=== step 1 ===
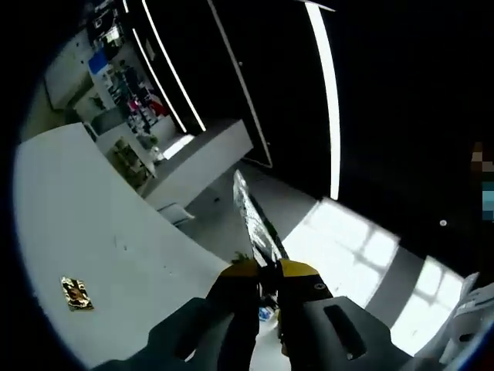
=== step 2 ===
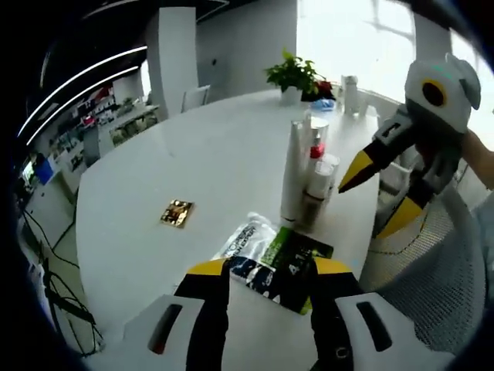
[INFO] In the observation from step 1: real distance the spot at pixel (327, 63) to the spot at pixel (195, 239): 11 ft
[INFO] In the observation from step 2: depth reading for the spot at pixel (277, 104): 3 ft
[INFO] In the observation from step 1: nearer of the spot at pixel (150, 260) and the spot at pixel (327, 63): The spot at pixel (150, 260)
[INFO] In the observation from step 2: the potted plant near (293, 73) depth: 3 ft
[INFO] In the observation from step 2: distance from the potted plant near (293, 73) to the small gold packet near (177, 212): 3 ft
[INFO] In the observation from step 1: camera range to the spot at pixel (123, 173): 8 ft
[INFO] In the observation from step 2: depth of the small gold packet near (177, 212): 1 ft
